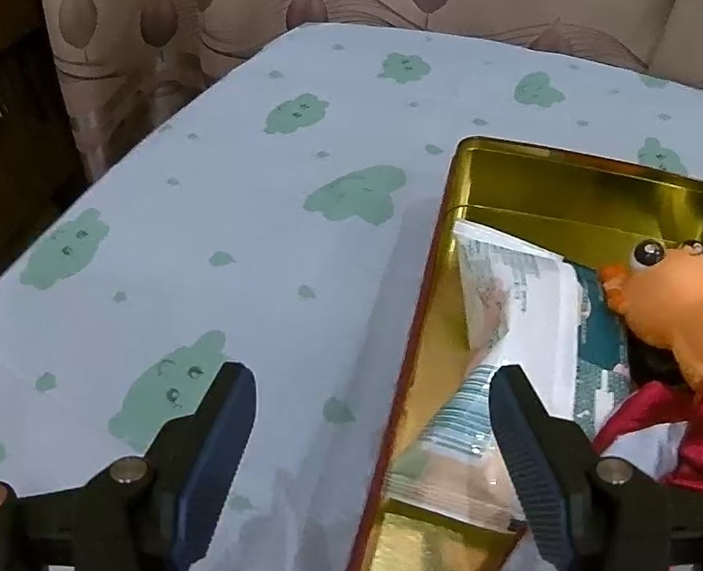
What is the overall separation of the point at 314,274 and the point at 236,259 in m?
0.043

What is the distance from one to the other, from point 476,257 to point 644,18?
38.7 centimetres

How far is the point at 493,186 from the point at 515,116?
0.133 m

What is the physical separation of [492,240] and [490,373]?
75 millimetres

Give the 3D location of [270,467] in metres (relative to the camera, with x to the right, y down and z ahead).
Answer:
(-0.031, 0.069, 0.179)

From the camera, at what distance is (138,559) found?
59 mm

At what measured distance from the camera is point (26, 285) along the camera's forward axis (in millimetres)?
242

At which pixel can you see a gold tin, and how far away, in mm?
(591, 182), 245 mm

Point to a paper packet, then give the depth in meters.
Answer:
(510, 311), 0.173 meters

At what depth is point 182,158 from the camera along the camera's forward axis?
324 millimetres

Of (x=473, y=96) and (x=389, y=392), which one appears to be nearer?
(x=389, y=392)

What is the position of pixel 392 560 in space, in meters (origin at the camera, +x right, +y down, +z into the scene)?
(0.013, 0.095, 0.152)

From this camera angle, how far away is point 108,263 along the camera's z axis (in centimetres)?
25.5

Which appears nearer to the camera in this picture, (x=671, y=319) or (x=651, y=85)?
(x=671, y=319)

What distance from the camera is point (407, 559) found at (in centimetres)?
15.2

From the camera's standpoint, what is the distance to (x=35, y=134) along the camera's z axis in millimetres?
660

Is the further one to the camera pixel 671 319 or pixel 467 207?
pixel 467 207

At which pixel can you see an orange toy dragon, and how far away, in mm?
[692, 307], 156 mm

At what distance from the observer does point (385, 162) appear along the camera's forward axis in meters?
0.314

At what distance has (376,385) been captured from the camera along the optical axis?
20.3 centimetres
